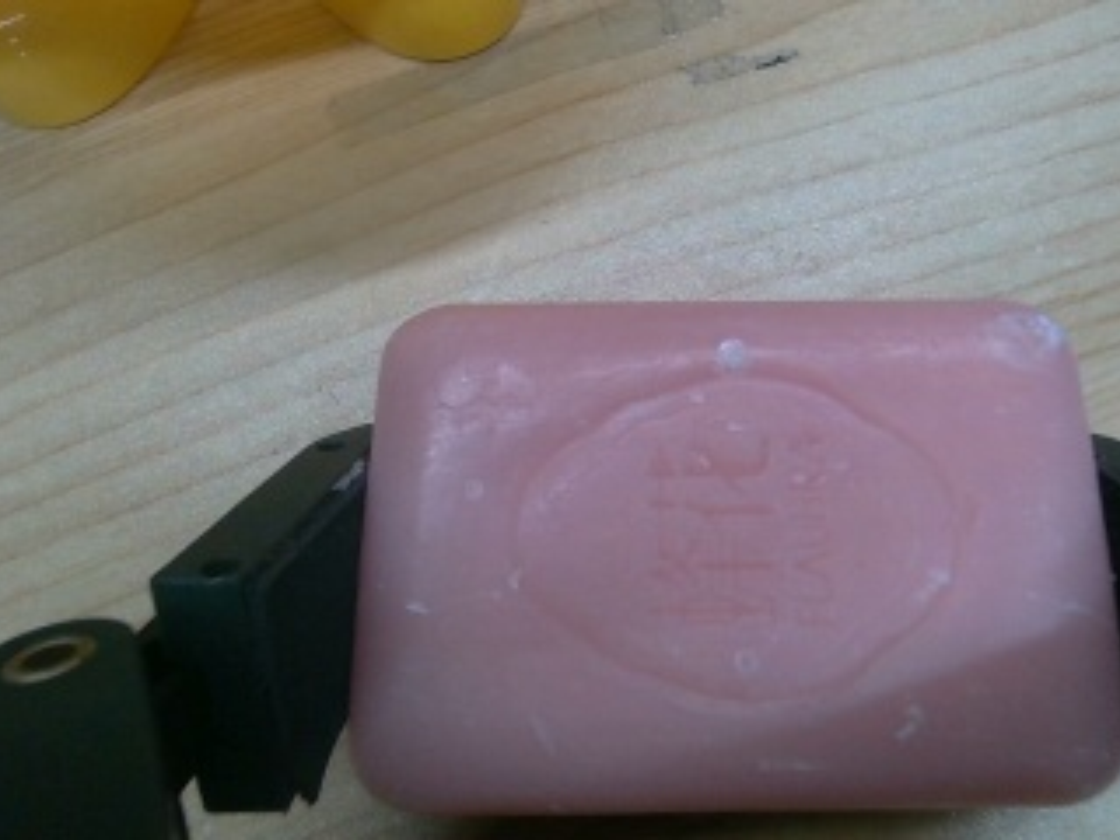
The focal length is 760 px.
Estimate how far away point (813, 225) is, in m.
0.11
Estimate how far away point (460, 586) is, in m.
0.07
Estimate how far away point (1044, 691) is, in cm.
6.9
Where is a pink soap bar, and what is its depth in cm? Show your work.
Position in the image: (740, 579)
Edges: (365, 558), (1104, 558)
Size in the image = 1104 - 365 = 739 px
Physical size ≈ 7.2 cm
Distance = focal length × physical size / size in the image = 760 × 7.2 / 739 = 7.4 cm
